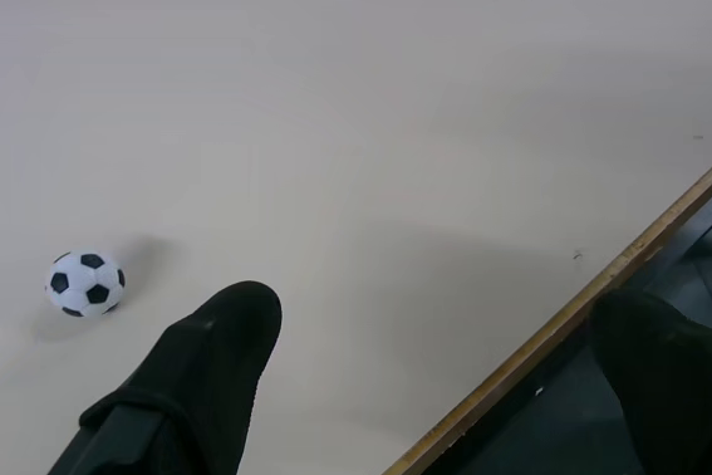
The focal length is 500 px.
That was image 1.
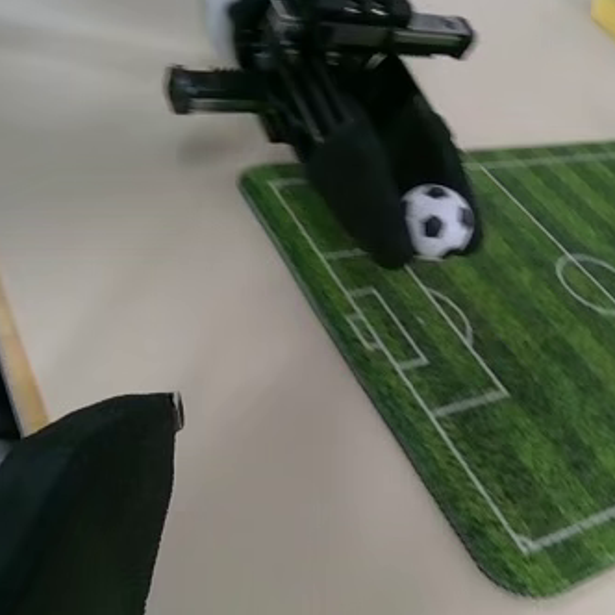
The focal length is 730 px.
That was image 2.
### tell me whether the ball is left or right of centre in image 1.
left

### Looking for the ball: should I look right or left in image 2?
right

